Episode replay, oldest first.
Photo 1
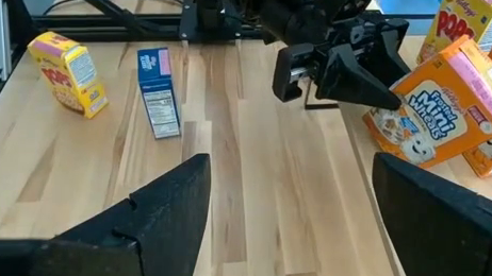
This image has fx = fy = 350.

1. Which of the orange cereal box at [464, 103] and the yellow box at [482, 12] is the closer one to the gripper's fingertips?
The orange cereal box
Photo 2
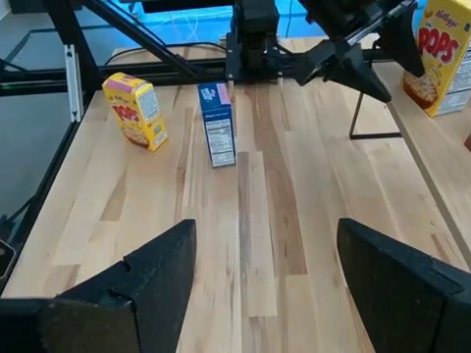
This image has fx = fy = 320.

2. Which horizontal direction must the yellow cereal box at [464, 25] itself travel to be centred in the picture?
Left
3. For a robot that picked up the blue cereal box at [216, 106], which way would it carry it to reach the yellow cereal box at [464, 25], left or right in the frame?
Right
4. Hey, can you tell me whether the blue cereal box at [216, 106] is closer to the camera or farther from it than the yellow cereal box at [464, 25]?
Farther
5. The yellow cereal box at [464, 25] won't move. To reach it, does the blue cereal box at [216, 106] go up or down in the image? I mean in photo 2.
Up
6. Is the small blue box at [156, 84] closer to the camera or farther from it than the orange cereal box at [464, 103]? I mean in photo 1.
Farther
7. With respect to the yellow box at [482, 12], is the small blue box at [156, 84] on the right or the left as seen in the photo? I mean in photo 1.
Left
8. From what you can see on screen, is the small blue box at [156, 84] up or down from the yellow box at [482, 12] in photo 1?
Down
